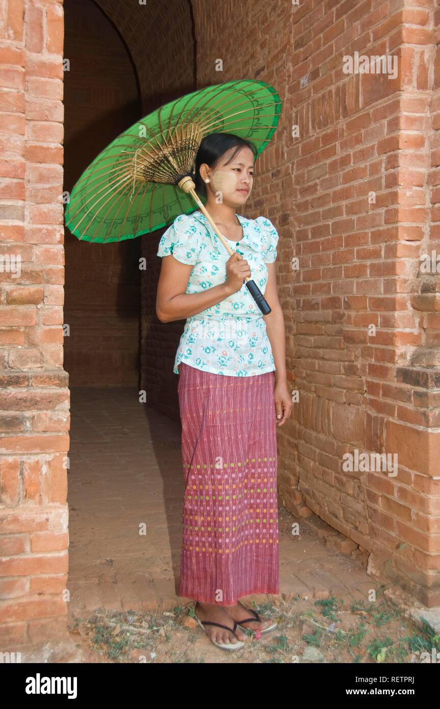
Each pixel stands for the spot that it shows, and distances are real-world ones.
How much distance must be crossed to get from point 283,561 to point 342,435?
31.3 inches

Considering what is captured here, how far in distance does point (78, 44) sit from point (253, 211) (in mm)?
7036

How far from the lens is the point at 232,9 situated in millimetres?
5312

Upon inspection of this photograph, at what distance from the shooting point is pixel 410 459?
3.17 m

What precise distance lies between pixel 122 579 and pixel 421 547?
5.03 ft

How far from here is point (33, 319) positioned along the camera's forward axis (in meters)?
2.67

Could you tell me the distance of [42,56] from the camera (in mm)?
2670

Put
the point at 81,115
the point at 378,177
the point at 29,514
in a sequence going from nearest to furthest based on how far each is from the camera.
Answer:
the point at 29,514, the point at 378,177, the point at 81,115

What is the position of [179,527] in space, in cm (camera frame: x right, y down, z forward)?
(-26, 112, 430)

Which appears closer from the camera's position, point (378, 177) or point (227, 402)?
point (227, 402)

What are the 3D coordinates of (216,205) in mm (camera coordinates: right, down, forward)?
(-16, -648, 2881)

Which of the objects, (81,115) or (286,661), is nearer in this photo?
(286,661)

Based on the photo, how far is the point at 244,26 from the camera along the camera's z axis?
5.10m

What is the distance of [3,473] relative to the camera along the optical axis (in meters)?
2.57

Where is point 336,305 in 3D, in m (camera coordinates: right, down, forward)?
(0.68, -0.29, 3.89)

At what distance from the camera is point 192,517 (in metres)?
2.82

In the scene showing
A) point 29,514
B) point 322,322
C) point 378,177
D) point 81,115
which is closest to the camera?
point 29,514

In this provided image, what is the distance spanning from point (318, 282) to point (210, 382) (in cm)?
160

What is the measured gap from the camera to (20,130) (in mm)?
2623

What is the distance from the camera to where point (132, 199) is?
10.3 ft

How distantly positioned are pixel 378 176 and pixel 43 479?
222 cm

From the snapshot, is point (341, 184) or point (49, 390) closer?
point (49, 390)

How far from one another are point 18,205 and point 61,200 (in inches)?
6.8
